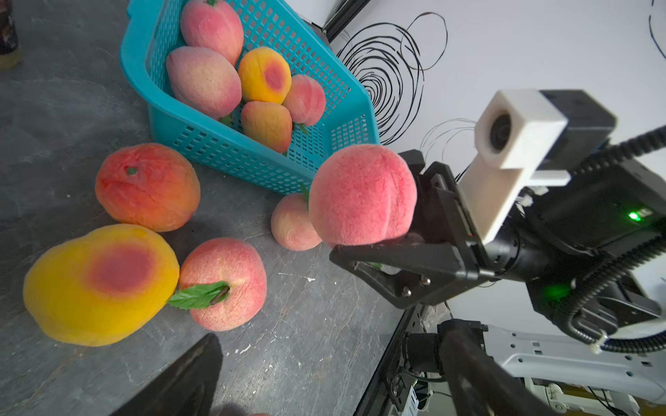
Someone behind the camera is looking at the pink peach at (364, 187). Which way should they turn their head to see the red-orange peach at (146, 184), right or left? Left
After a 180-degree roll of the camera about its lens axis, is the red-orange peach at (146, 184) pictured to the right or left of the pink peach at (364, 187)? Right
